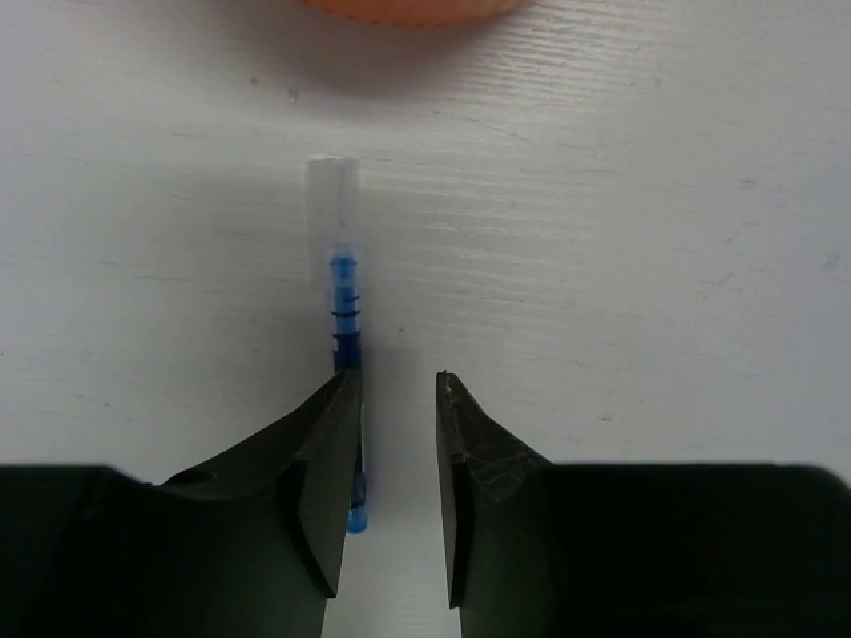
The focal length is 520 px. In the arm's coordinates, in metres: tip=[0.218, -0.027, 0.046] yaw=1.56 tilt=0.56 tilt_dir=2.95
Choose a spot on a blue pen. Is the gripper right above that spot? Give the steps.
Blue pen: at (333, 178)
Going straight down, the gripper lands at: (389, 336)
Gap right in the picture ≈ -0.017 m
Gap up in the picture ≈ 0.054 m
Picture right, in the arm's axes = (cos(yaw), sin(yaw)) = (cos(1.56), sin(1.56)) = (0.011, 1.000)
Picture up, in the arm's axes = (-sin(yaw), cos(yaw)) = (-1.000, 0.011)
Move = gap right × picture right + gap up × picture up = -0.017 × (0.011, 1.000) + 0.054 × (-1.000, 0.011) = (-0.054, -0.016) m
Goal = tip + move = (0.218, -0.027) + (-0.054, -0.016) = (0.164, -0.043) m
Distance to move = √((-0.054)² + (-0.016)²) = 0.056 m
Lined up (within 0.02 m)? 0.056 ≥ 0.02, so no
